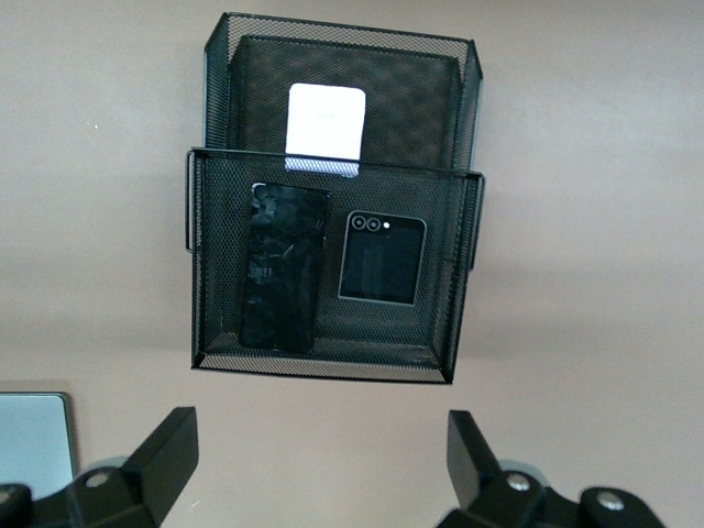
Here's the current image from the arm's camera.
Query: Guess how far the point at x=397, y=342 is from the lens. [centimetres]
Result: 49.6cm
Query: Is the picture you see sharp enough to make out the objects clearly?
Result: Yes, the objects are reasonably sharp and easy to make out.
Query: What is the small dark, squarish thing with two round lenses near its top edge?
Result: It looks like a compact phone, possibly a folded flip phone.
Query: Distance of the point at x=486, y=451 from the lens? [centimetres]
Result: 12.0cm
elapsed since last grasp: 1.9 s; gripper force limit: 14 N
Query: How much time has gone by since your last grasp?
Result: 1.9 s
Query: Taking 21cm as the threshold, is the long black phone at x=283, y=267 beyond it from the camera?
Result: yes
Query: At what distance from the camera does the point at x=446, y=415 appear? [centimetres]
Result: 58.1cm
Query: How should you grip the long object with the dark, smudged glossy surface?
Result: Gently, by its long side edges
